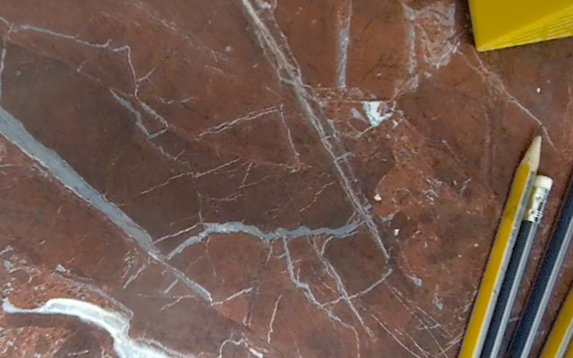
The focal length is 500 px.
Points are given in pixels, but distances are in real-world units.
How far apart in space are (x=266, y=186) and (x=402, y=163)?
2.34 inches

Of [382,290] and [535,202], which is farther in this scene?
[535,202]

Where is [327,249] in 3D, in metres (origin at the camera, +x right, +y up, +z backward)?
(0.015, -0.027, -0.207)

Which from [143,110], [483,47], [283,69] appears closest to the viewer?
[143,110]

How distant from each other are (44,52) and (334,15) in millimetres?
116

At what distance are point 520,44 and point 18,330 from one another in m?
0.227

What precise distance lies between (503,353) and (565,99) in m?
0.108

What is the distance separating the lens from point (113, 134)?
0.179 meters

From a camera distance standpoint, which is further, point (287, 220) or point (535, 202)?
point (535, 202)

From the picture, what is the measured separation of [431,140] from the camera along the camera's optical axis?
0.228m

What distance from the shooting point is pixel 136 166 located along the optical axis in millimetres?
182

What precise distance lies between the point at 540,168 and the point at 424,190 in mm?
57

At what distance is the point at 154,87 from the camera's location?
18.6cm

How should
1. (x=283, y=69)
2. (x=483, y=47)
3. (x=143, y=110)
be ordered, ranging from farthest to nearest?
(x=483, y=47) > (x=283, y=69) > (x=143, y=110)

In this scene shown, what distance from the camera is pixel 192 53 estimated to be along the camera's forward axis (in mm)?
193

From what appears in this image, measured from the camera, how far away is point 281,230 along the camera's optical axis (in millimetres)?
201

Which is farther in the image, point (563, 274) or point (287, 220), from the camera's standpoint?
point (563, 274)

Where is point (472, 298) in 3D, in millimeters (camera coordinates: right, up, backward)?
(76, -48, -231)

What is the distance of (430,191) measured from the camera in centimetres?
22.6

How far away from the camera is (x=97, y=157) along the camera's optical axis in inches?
6.96

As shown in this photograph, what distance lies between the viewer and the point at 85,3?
17.9 cm

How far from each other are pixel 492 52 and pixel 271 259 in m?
0.129

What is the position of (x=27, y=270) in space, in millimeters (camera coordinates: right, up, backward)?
(-94, -31, -164)
